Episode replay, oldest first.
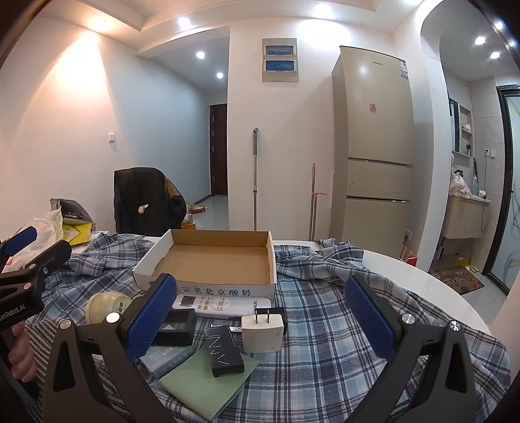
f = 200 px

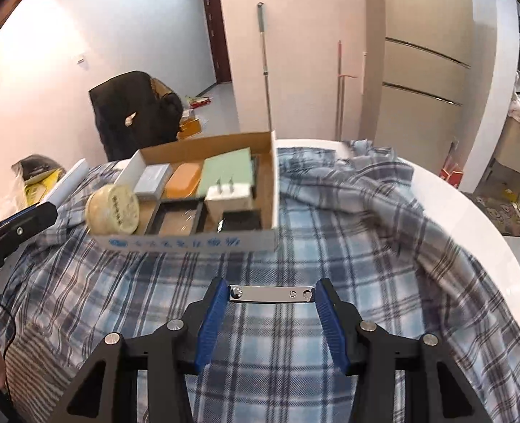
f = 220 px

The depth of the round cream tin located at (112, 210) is 0.7 feet.
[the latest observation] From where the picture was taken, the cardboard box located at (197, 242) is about 0.7 feet away.
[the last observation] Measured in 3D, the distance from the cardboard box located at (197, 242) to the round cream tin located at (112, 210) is 0.4 feet.
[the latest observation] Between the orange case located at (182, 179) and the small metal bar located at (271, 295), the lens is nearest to the small metal bar.
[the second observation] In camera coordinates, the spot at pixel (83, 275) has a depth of 0.7 feet.
